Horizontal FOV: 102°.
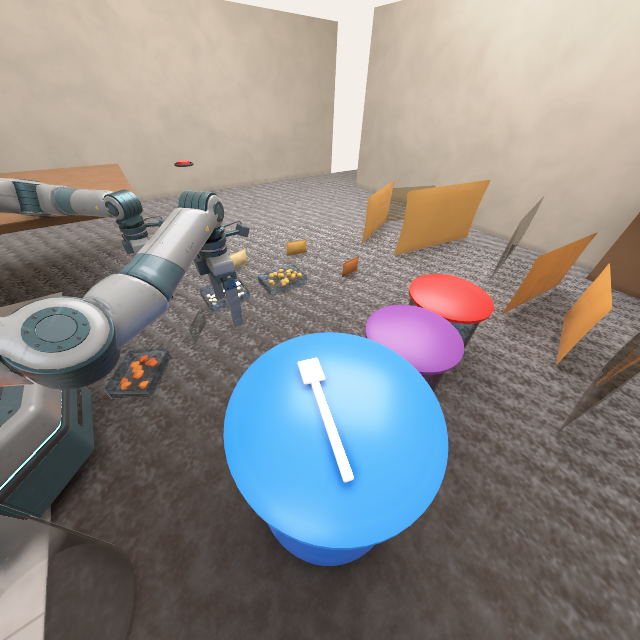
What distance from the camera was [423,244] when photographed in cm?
170.5

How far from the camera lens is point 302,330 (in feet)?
3.713

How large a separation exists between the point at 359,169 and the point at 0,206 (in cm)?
276.3

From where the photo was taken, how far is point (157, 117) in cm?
213.4

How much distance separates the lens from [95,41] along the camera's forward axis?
1.757 metres

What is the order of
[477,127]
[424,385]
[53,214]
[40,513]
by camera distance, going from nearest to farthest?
1. [424,385]
2. [40,513]
3. [53,214]
4. [477,127]

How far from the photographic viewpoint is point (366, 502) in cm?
35.1

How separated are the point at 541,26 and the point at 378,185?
1.403m

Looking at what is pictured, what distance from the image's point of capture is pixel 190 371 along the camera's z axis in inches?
37.56

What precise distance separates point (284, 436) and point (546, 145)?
2.185 m

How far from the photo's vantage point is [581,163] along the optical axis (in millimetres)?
1456

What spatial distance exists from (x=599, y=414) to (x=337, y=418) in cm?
101.1

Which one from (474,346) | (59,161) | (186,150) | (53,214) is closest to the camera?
(53,214)

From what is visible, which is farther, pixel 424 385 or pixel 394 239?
pixel 394 239

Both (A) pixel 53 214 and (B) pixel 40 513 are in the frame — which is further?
(A) pixel 53 214

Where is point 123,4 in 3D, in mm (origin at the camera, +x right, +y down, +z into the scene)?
(-1323, -2124, 1740)

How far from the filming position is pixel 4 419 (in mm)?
536

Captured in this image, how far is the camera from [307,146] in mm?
2979

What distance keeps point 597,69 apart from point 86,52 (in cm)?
307.0

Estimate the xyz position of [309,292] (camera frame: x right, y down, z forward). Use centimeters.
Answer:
(-5.5, -14.3, 134.8)

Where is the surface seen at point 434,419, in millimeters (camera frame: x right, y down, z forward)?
(197, 171, 445)

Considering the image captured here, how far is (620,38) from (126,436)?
2.630 meters

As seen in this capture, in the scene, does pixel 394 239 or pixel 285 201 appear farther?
pixel 285 201
